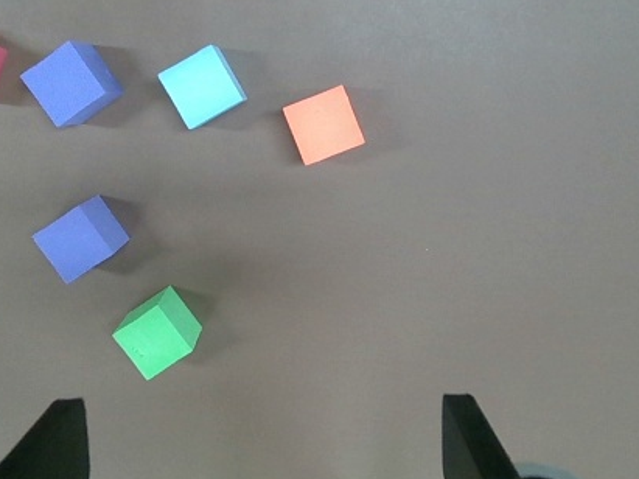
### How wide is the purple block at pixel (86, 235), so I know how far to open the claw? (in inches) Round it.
3 inches

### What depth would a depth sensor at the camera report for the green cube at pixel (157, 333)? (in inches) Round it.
24 inches

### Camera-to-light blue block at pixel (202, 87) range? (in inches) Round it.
23 inches

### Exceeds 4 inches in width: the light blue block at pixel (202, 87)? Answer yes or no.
no

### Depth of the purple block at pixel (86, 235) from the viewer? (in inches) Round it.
24 inches

